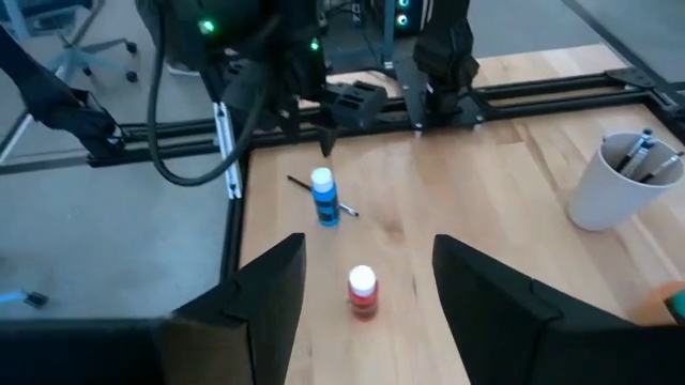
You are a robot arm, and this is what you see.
farther target (the blue pot at [324, 200], the red pot at [364, 291]): blue pot
the point at [283, 49] depth estimate (centimeters): 30.3
the point at [659, 120] camera range (centimeters): 59.1
range to the point at [356, 28] (centimeters): 196.8
